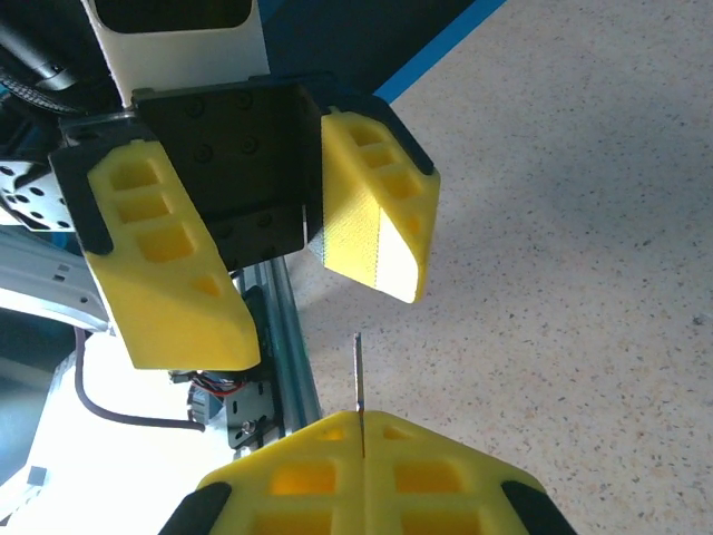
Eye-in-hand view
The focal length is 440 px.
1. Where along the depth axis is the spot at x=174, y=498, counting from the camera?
Roughly 48.2 cm
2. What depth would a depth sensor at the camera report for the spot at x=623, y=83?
Roughly 38.0 cm
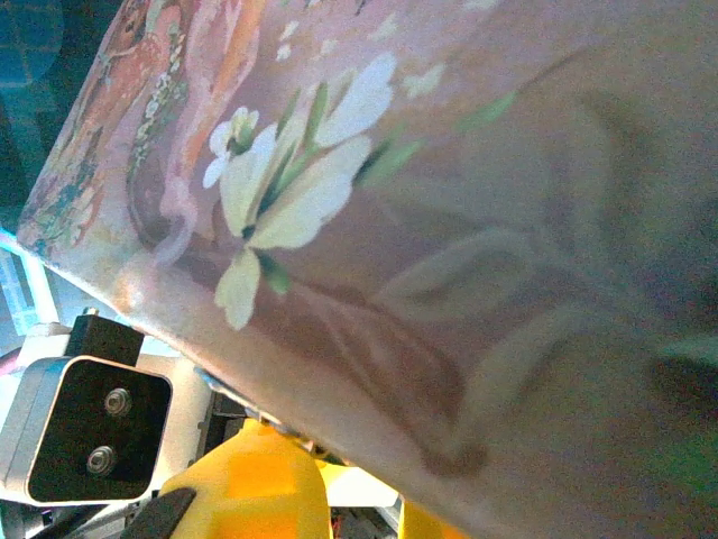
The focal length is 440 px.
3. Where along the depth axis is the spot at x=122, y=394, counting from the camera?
Roughly 14.7 cm
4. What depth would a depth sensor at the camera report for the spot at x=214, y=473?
Roughly 6.6 cm
